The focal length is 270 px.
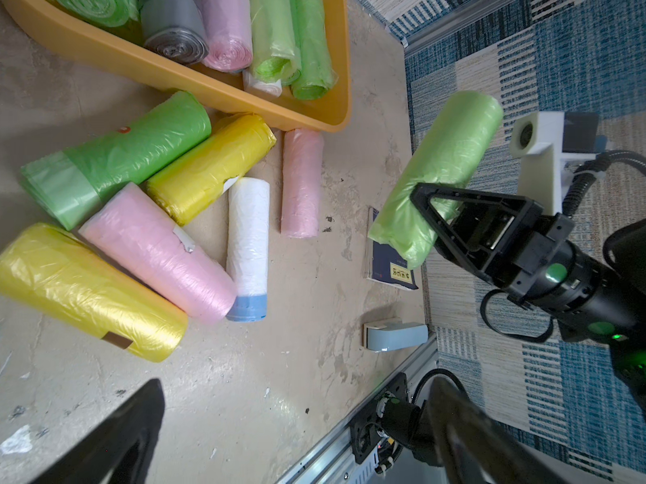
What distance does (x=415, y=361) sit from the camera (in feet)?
2.154

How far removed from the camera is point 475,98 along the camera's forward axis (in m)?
0.258

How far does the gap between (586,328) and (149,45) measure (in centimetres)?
41.9

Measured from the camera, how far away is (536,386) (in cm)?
64.1

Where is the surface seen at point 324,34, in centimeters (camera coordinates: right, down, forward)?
(0.0, -25.9, 35.5)

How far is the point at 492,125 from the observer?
257 millimetres

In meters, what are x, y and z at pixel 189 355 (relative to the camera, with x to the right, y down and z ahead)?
(-0.136, 0.107, 0.265)

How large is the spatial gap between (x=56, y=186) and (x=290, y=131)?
0.807 ft

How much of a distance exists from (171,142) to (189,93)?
0.166 feet

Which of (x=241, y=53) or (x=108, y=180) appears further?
(x=241, y=53)

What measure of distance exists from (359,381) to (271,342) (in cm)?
22.2

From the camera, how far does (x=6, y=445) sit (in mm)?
168

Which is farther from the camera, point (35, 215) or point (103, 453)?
point (35, 215)

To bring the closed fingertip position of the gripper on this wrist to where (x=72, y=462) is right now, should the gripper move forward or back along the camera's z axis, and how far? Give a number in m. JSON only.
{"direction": "back", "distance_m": 0.039}

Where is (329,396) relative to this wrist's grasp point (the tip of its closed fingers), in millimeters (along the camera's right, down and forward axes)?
(17, 175, 331)

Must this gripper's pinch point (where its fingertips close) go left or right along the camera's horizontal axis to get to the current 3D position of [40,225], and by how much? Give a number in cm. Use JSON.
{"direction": "left", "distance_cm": 17.6}

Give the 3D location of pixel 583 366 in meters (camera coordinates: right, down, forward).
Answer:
(0.508, 0.228, 0.591)

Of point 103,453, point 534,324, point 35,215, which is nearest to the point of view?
point 103,453

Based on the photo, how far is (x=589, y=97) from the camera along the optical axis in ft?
1.818

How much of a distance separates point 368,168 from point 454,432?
1.619 ft

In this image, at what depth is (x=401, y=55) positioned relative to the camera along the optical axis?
26.83 inches

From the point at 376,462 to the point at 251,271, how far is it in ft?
1.498

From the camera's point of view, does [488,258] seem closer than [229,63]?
Yes

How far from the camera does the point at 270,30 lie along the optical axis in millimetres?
247

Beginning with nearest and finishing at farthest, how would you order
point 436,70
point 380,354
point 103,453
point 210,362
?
point 103,453
point 210,362
point 380,354
point 436,70

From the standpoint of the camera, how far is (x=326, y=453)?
417 millimetres

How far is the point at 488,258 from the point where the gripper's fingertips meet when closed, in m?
0.197
